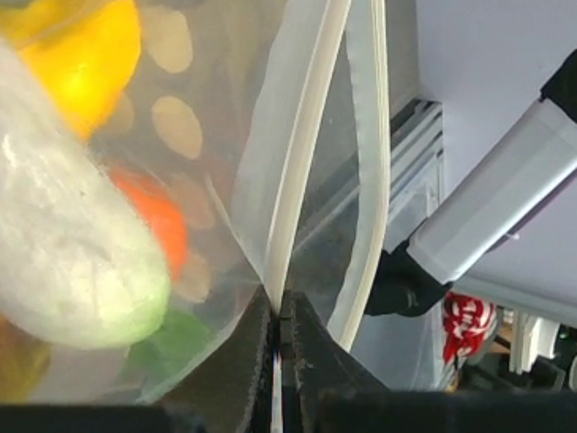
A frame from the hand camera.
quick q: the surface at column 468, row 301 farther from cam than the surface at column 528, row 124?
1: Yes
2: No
1
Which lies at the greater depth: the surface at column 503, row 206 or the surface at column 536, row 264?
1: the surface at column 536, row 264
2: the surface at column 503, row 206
1
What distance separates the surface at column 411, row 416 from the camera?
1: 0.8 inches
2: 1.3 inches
2
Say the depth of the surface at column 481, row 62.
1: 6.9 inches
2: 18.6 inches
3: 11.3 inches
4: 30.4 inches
4
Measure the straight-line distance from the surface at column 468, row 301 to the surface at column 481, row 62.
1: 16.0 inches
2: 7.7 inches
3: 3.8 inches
1
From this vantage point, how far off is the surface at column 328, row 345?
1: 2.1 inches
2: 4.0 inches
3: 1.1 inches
2
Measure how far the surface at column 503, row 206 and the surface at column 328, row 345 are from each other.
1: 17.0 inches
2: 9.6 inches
1
